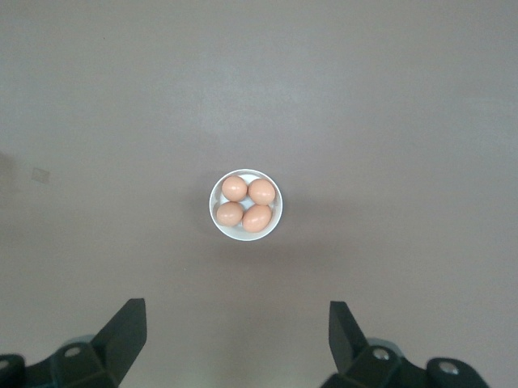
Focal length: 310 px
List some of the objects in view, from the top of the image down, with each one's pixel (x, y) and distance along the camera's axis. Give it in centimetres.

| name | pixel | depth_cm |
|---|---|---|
| brown egg | [234, 187] | 50.0 |
| brown egg | [261, 191] | 50.4 |
| white bowl | [216, 199] | 52.6 |
| brown egg | [229, 213] | 50.7 |
| brown egg | [257, 217] | 51.3 |

